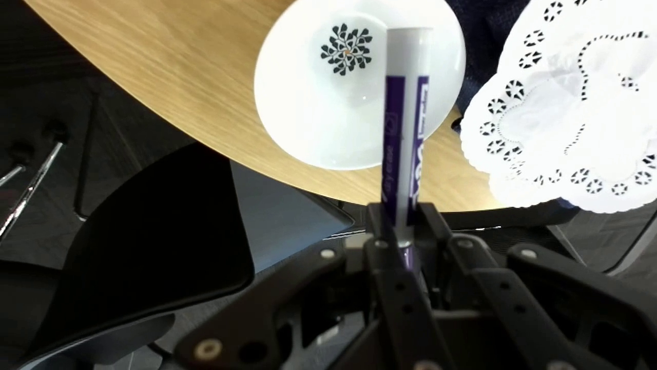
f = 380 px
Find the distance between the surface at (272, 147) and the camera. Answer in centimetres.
The surface at (272, 147) sits about 36.2cm away.
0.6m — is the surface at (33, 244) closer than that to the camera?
No
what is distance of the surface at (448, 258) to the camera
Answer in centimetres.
12.3cm or so.
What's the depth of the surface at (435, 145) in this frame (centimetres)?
Roughly 39.3cm from the viewpoint.
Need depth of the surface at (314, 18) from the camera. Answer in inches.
The camera is 10.3in from the surface at (314, 18).
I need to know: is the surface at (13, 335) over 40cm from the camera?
Yes
